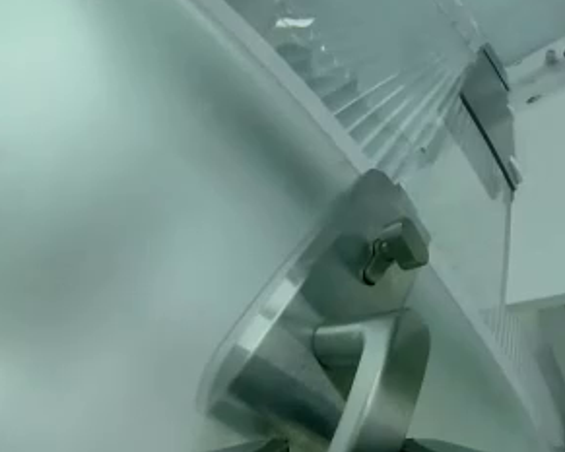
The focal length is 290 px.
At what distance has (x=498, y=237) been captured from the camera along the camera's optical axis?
0.44 metres

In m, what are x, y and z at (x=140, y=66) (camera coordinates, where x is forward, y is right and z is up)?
(0.231, -0.115, 0.130)

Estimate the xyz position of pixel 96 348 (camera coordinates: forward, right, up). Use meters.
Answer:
(0.145, -0.106, -0.061)

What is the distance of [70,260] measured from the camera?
0.516 ft

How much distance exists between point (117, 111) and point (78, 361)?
0.17 m

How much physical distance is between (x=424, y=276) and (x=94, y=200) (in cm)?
29.4

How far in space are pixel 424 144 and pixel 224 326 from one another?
0.38 m

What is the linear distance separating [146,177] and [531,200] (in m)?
0.66

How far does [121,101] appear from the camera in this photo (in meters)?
0.21

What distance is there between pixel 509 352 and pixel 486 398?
0.365ft

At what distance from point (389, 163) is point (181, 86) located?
0.23 metres

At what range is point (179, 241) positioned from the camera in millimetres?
195

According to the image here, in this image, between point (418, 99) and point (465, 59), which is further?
point (465, 59)

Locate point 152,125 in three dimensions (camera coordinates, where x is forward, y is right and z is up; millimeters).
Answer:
(217, -95, 75)

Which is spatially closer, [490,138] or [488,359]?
[488,359]

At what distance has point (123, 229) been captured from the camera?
17.9 cm

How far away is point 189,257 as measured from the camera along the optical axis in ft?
0.64

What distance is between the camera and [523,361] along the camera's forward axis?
365 mm

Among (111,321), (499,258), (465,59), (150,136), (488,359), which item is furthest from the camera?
(465,59)

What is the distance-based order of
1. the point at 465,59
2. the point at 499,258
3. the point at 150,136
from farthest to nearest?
the point at 465,59 → the point at 499,258 → the point at 150,136

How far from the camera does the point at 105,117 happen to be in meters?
0.20

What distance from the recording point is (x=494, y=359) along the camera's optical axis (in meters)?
0.31
